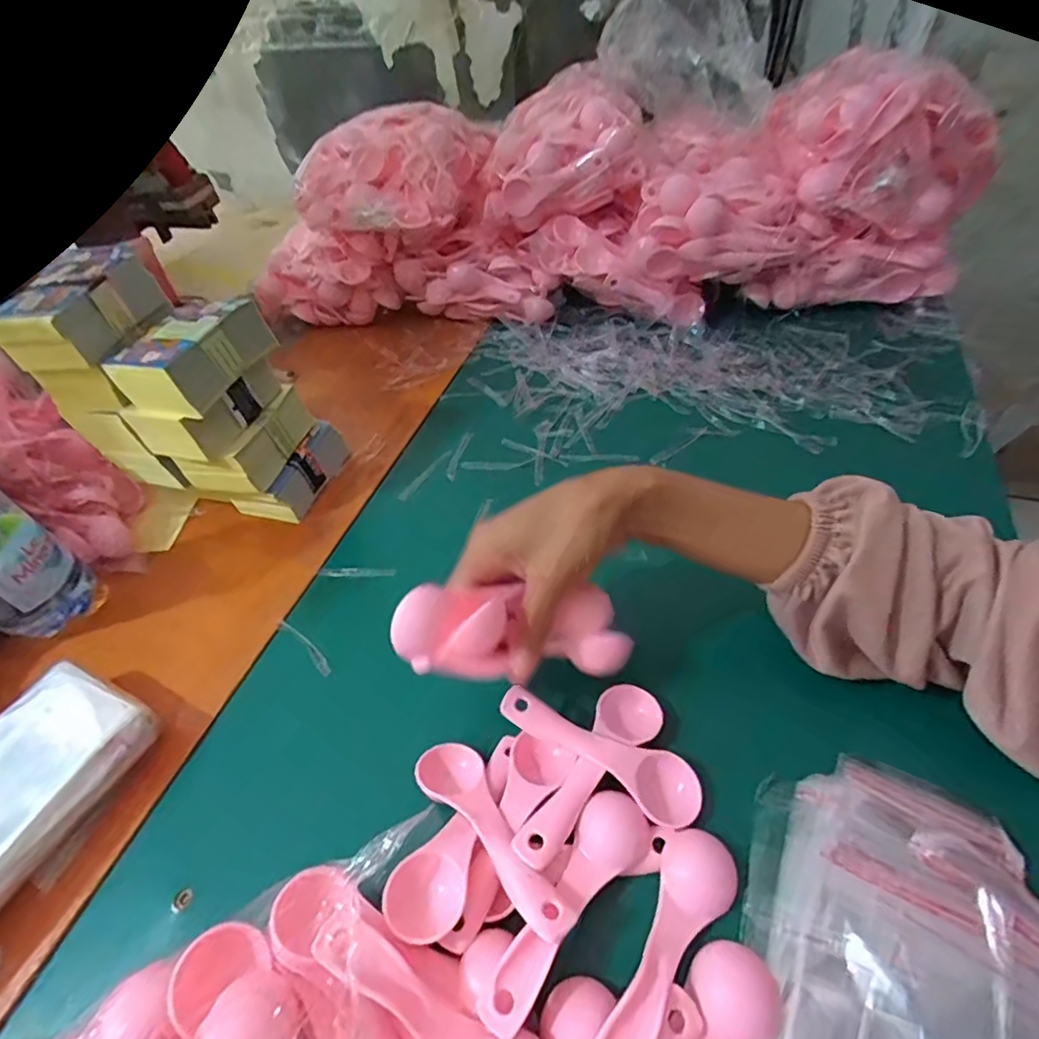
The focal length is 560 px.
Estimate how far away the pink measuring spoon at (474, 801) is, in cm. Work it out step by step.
Edges: (431, 748), (572, 927)
Physical size across the line of sight ≈ 11.5 cm
Size in pixels = √((572 − 431)² + (927 − 748)²) = 228 px
Depth = focal length × physical size ÷ size in pixels = 560 × 11.5 ÷ 228 = 28.2 cm
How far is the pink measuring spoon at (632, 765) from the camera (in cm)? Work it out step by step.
Edges: (513, 686), (697, 817)
Physical size across the line of sight ≈ 12.2 cm
Size in pixels = √((697 − 513)² + (817 − 686)²) = 226 px
Depth = focal length × physical size ÷ size in pixels = 560 × 12.2 ÷ 226 = 30.2 cm
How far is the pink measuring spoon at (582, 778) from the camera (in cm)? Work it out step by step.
Edges: (652, 695), (520, 853)
Physical size across the line of sight ≈ 10.9 cm
Size in pixels = √((652 − 520)² + (853 − 695)²) = 206 px
Depth = focal length × physical size ÷ size in pixels = 560 × 10.9 ÷ 206 = 29.6 cm
